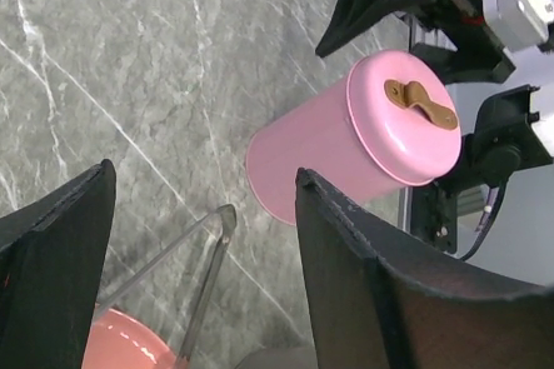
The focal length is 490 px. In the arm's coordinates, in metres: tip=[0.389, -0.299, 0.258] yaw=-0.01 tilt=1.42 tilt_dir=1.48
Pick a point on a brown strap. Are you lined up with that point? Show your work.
Brown strap: pixel (407, 96)
Going straight down, the gripper lands at: (39, 296)
Gap right in the image ≈ 0.201 m
Gap up in the image ≈ 0.135 m
Image right, in the arm's axes = (cos(yaw), sin(yaw)) = (cos(-0.01), sin(-0.01)) = (1.000, -0.010)
Image up, in the arm's axes = (-sin(yaw), cos(yaw)) = (0.010, 1.000)
Move = gap right × image right + gap up × image up = 0.201 × (1.000, -0.010) + 0.135 × (0.010, 1.000) = (0.202, 0.133) m
Target = tip + move = (0.389, -0.299) + (0.202, 0.133) = (0.591, -0.166) m
Length of the move = √(0.202² + 0.133²) = 0.242 m
Lined up (within 0.02 m)? 0.242 ≥ 0.02, so no
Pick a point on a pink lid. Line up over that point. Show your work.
Pink lid: pixel (409, 148)
Going straight down, the gripper lands at: (39, 296)
Gap right in the image ≈ 0.201 m
Gap up in the image ≈ 0.097 m
Image right, in the arm's axes = (cos(yaw), sin(yaw)) = (cos(-0.01), sin(-0.01)) = (1.000, -0.010)
Image up, in the arm's axes = (-sin(yaw), cos(yaw)) = (0.010, 1.000)
Move = gap right × image right + gap up × image up = 0.201 × (1.000, -0.010) + 0.097 × (0.010, 1.000) = (0.202, 0.095) m
Target = tip + move = (0.389, -0.299) + (0.202, 0.095) = (0.591, -0.204) m
Length of the move = √(0.202² + 0.095²) = 0.223 m
Lined up before moving (within 0.02 m)? 0.223 ≥ 0.02, so no
